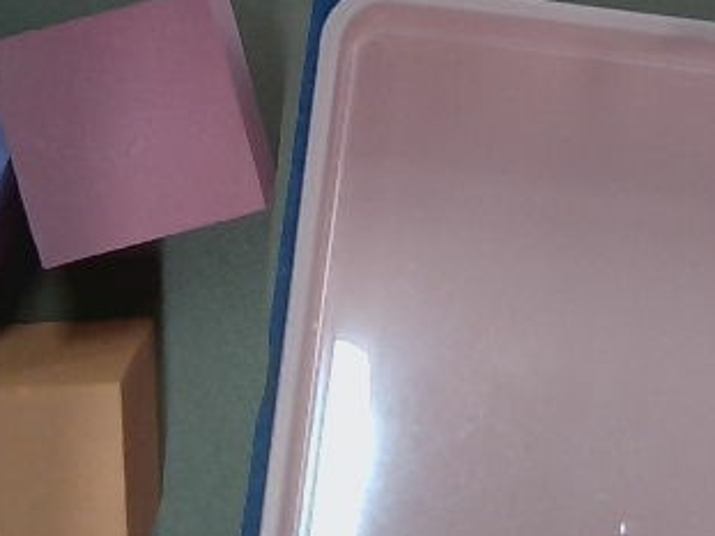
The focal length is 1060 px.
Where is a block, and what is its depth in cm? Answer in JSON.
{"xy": [129, 118], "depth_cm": 27.3}
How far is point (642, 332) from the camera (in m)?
0.35
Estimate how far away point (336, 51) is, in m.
0.23
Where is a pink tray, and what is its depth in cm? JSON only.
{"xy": [660, 297], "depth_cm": 34.5}
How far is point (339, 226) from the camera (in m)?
0.34
